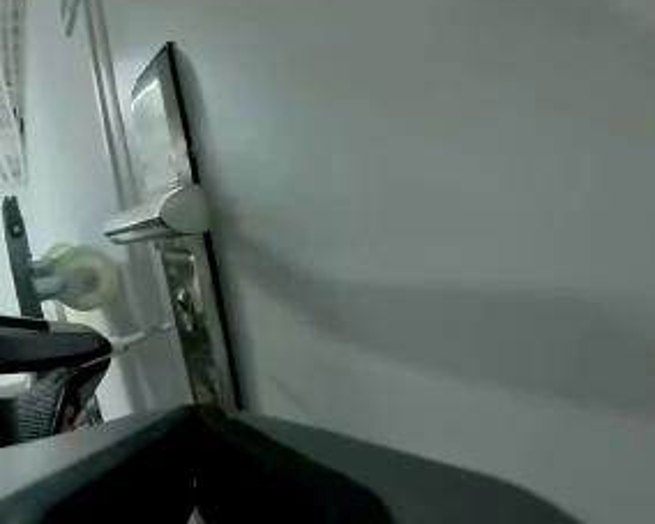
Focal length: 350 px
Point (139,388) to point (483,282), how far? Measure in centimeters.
Roughly 76.1 cm
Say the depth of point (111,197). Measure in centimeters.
Roughly 47.2 cm
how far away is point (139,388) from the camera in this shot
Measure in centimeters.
Roughly 66.9 cm
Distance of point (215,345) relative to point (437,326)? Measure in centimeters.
Roughly 17.1 cm
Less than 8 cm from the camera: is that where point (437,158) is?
No
